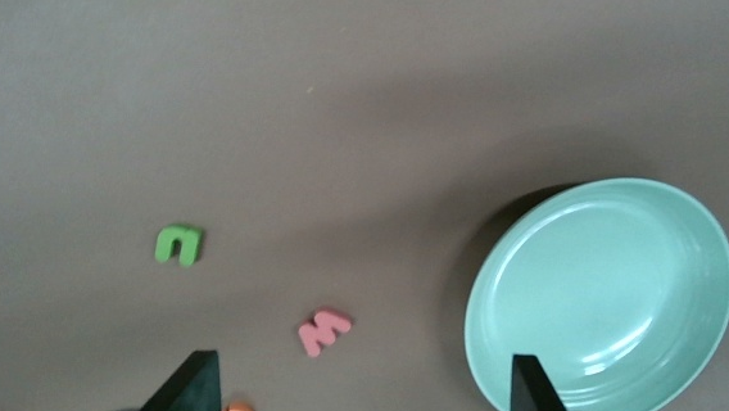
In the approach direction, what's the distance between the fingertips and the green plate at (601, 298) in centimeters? 19.0 centimeters
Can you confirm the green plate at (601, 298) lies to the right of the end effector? yes
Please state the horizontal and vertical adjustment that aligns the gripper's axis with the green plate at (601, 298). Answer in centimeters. 15.7 centimeters right / 4.6 centimeters down
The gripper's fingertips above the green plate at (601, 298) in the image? no
